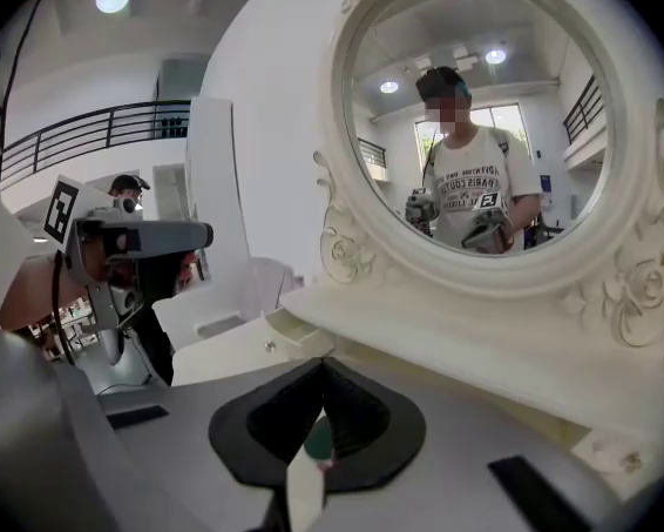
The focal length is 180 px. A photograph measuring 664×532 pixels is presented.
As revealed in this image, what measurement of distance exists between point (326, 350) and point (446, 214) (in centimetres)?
32.2

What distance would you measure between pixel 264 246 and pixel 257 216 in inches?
5.94

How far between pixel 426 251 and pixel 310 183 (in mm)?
373

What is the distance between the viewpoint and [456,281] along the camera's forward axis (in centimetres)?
22.7

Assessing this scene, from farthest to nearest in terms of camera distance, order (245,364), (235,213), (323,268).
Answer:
(235,213)
(323,268)
(245,364)

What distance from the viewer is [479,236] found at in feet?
0.76

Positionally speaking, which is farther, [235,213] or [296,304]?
[235,213]

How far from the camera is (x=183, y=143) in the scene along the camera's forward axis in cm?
211.9

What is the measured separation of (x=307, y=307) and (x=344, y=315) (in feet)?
0.28

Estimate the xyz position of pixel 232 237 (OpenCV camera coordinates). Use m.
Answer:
(-0.588, -0.171, 0.960)

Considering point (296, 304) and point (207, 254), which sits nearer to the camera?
point (296, 304)

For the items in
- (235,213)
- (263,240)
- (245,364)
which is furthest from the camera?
(235,213)

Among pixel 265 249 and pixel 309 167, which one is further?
pixel 265 249

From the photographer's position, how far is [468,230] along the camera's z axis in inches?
9.53

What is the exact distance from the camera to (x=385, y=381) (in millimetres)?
254

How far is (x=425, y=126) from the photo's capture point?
0.816 ft

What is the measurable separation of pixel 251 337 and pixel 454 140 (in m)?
0.59

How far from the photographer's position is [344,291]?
1.337 feet

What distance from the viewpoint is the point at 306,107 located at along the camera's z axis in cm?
40.6

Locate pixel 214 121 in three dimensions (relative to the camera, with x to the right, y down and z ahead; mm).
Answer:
(-696, -879, 769)

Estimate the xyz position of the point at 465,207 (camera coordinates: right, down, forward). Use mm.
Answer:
(212, -94, 240)

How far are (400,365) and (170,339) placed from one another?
1138 mm

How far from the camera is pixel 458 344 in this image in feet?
0.63
